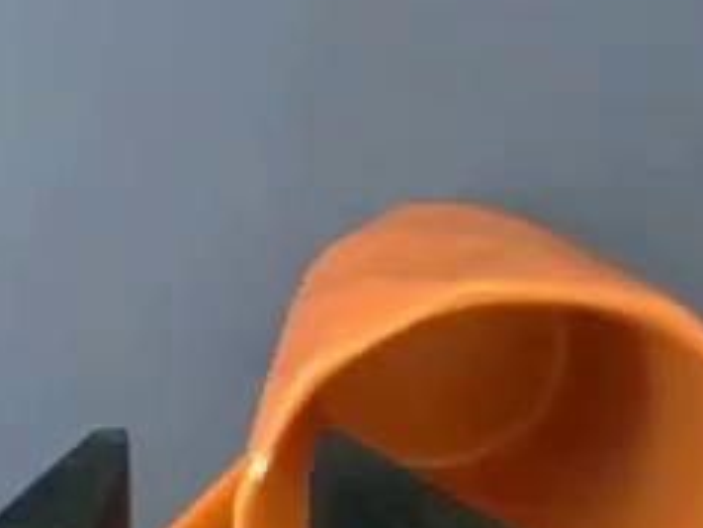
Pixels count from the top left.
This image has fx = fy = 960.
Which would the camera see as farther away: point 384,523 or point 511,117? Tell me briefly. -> Looks like point 511,117.
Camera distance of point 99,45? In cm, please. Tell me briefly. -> I'd say 23.1 centimeters.
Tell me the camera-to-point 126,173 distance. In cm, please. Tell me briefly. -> That's 24.0 centimeters.
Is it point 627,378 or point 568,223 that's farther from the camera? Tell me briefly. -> My answer is point 568,223.
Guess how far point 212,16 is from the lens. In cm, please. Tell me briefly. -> Its depth is about 23.2 centimeters.
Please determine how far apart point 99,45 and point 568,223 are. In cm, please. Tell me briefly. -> 12.4 centimeters or so.
